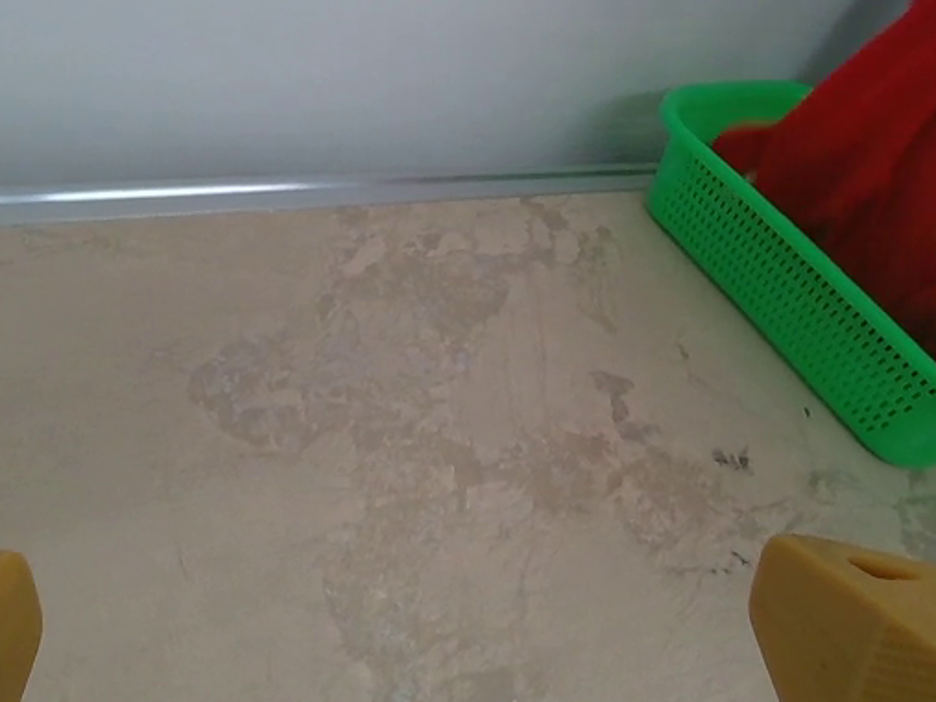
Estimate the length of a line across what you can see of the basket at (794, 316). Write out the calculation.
True size ≈ 34.5 cm
Edges: (694, 85), (900, 466)
Apparent size = sqrt((900 - 694)^2 + (466 - 85)^2) = 433 px
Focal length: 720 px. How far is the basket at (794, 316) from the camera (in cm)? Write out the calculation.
Distance = focal length * true size / apparent size = 720 * 34.5 / 433 = 57.4 cm
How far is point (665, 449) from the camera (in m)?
0.478
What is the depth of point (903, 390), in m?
0.478
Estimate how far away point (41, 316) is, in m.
0.419
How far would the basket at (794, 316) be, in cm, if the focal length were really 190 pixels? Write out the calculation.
Distance = focal length * true size / apparent size = 190 * 34.5 / 433 = 15.1 cm
